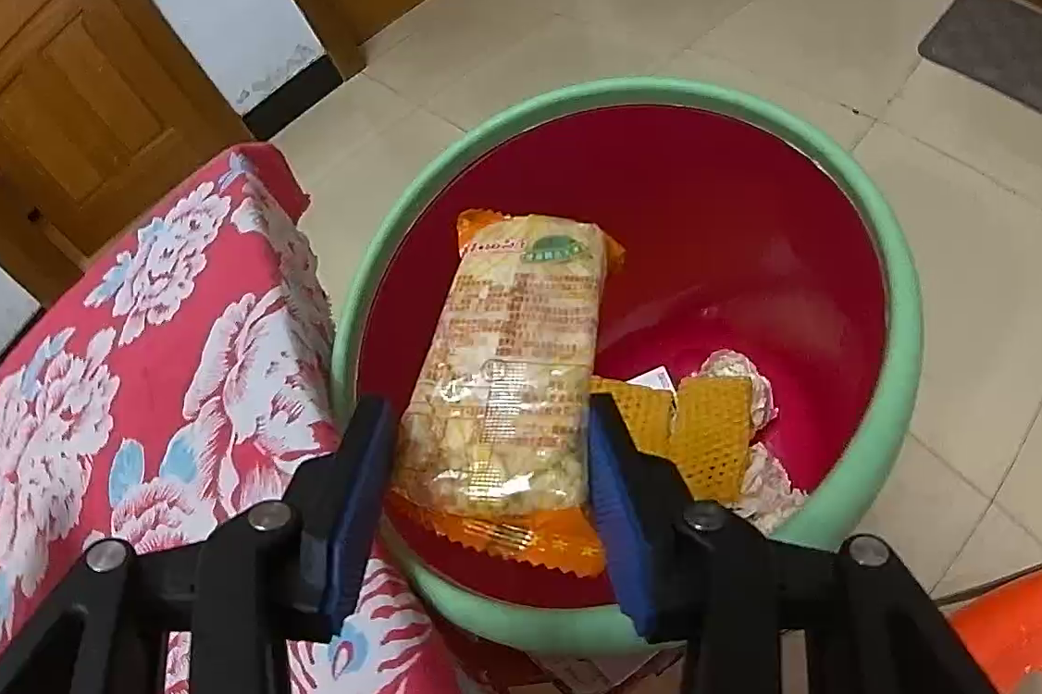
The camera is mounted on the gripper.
[request] Quick check: width of the snack packet at <490, 442> in cm? Round it.
[reply] The width of the snack packet at <490, 442> is 4 centimeters.
[request] Could you estimate how far the snack packet at <490, 442> is from the camera in cm? Round it.
[reply] The snack packet at <490, 442> lies at roughly 11 centimeters from the camera.
